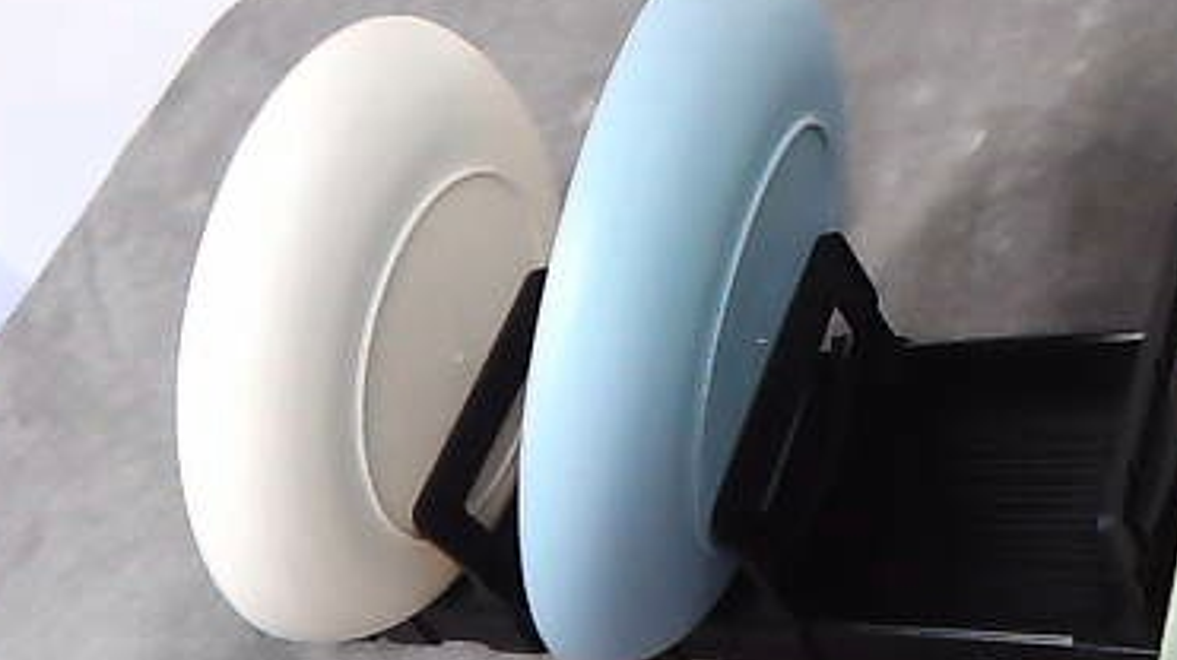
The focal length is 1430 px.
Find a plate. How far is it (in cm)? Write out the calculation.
Position in the image: (382, 211)
Endpoints: (266, 629), (434, 26)
Size in the image = √((434 − 266)² + (629 − 26)²) = 626 px
Actual size ≈ 19.4 cm
Depth = focal length × actual size ÷ size in the image = 1430 × 19.4 ÷ 626 = 44.3 cm
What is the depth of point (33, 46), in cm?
103.7
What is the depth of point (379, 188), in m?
0.419
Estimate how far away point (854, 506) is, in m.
0.449
